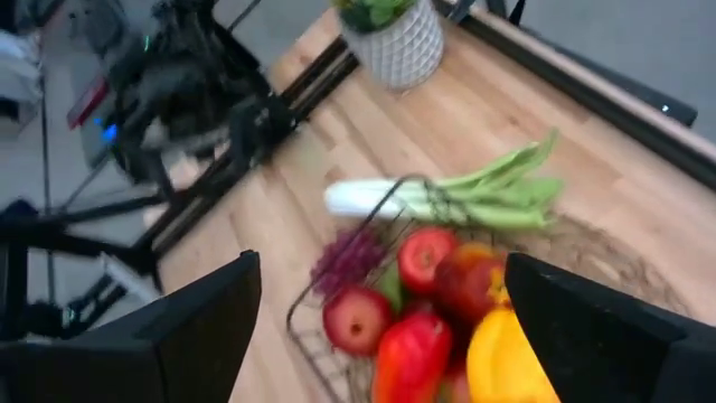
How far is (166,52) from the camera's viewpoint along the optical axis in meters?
0.445

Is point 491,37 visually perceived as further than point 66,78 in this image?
No

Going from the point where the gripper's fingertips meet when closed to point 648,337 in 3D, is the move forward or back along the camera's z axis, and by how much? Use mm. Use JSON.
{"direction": "back", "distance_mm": 49}

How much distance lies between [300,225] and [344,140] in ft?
0.536

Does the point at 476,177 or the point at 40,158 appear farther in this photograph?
the point at 40,158

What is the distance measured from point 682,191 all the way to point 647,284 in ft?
0.362

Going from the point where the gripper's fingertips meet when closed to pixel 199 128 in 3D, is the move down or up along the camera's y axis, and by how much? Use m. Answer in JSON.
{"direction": "up", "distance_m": 0.111}

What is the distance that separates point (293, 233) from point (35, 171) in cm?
407.5

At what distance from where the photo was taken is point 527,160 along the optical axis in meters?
0.465

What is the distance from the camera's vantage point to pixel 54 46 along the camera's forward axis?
4378 mm

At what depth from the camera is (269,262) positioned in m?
0.615

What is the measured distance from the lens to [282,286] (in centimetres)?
58.6

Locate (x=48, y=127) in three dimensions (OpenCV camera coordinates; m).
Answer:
(-3.104, -0.771, 3.623)

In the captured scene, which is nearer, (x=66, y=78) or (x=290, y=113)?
(x=290, y=113)

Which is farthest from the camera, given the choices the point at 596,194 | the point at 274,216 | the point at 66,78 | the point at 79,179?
the point at 66,78

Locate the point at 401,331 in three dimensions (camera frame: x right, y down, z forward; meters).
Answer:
(0.041, 0.118, 0.332)

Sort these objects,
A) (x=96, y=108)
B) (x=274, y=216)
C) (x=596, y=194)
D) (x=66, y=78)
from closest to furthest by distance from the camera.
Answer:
(x=596, y=194) < (x=274, y=216) < (x=96, y=108) < (x=66, y=78)

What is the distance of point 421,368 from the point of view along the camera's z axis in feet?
1.026

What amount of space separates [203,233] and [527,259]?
71.3cm

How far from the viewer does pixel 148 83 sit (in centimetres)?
42.1

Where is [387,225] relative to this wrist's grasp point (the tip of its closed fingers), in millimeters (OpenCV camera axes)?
(35, 13, 414)

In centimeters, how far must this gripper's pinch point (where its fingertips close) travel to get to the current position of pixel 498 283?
23.2

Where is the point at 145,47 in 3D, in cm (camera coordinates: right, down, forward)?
(-25.4, -18.9, 43.5)

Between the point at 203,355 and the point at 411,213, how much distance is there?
0.440 meters

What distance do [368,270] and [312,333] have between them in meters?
0.132

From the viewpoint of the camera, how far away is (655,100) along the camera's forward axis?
1.400ft

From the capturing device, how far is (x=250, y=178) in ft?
2.319
